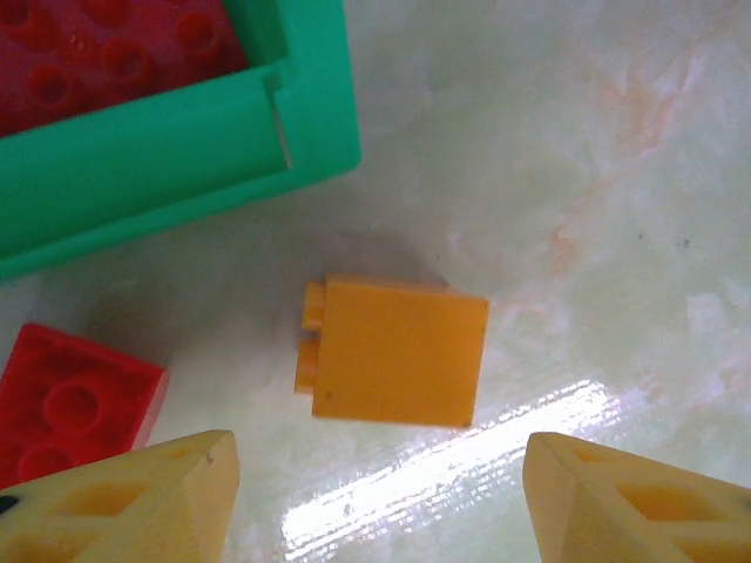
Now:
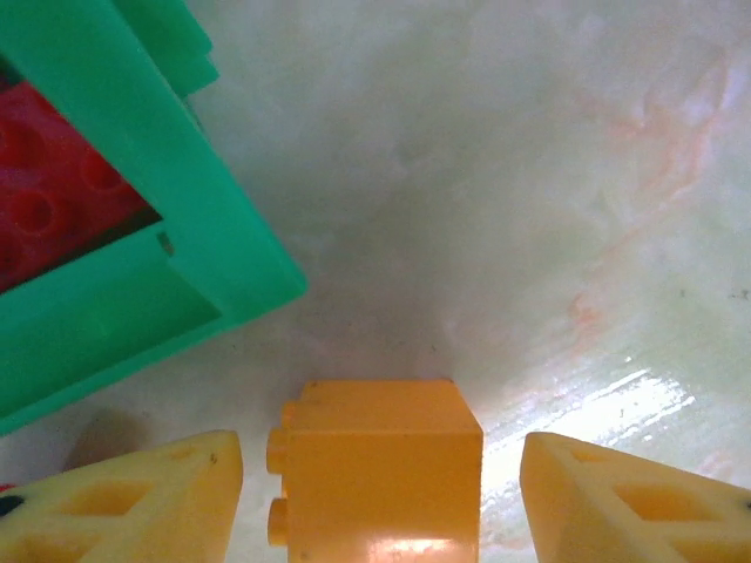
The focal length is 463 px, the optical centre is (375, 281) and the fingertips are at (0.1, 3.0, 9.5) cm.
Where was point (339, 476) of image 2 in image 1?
[368, 327]
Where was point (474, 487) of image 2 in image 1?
[478, 350]
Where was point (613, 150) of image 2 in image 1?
[599, 110]
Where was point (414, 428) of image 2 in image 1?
[435, 293]
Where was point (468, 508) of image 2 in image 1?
[471, 366]
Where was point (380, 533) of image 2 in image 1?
[397, 381]
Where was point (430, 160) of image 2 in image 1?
[452, 93]
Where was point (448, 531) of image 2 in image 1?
[454, 386]
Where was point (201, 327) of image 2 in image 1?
[269, 177]
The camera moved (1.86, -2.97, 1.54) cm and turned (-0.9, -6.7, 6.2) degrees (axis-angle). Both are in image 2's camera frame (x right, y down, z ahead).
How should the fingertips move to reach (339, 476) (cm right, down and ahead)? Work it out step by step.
Same point in image 1: (368, 327)
Lens distortion: small
With the camera's turn undone = (368, 327) rotated by (0.9, 6.7, -6.2) degrees = (427, 317)
Parallax in y = 317 - 476 = -159 px
Pixels from centre = 317 - 281 = 36 px
Depth = (focal length × move down - pixels from centre × move ahead) / parallax = (463 × (-2.97) - 36 × 1.54) / (-159) = (-1375.11 - 55.44) / (-159) = -1430.55 / (-159) = 9.0 cm
Right of the camera = (x - centre x) × depth / focal length = (339 - 375) × 9.0 / 463 = -0.7 cm
Down from the camera = (y - centre y) × depth / focal length = (476 - 281) × 9.0 / 463 = 3.8 cm
From the fingertips = (right, down, depth) - fingertips = (-0.7, 3.8, 9.0) - (0.1, 3.0, 9.5) = (-0.8, 0.8, -0.5) cm
Between the fingers? yes
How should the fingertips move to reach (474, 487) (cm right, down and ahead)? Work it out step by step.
Same point in image 1: (478, 350)
Lens distortion: small
With the camera's turn undone = (478, 350) rotated by (0.9, 6.7, -6.2) degrees = (543, 330)
Parallax in y = 330 - 487 = -157 px
Pixels from centre = 330 - 281 = 49 px
Depth = (focal length × move down - pixels from centre × move ahead) / parallax = (463 × (-2.97) - 49 × 1.54) / (-157) = (-1375.11 - 75.46) / (-157) = -1450.57 / (-157) = 9.2 cm
Right of the camera = (x - centre x) × depth / focal length = (474 - 375) × 9.2 / 463 = 2.0 cm
Down from the camera = (y - centre y) × depth / focal length = (487 - 281) × 9.2 / 463 = 4.1 cm
From the fingertips = (right, down, depth) - fingertips = (2.0, 4.1, 9.2) - (0.1, 3.0, 9.5) = (1.9, 1.1, -0.3) cm
Between the fingers? yes
